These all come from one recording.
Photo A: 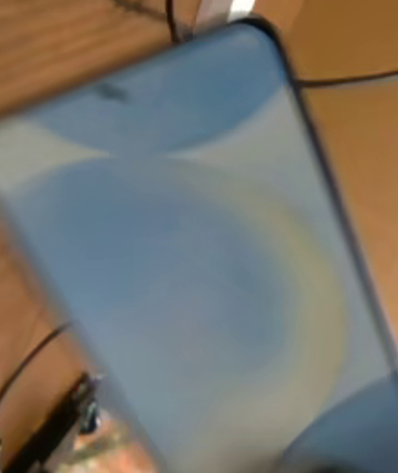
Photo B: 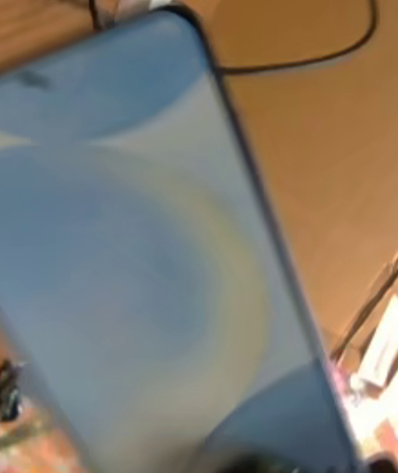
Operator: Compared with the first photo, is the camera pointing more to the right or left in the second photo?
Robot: Right.
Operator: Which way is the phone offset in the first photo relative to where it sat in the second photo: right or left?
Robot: Right.
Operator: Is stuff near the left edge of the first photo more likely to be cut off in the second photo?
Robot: Yes.
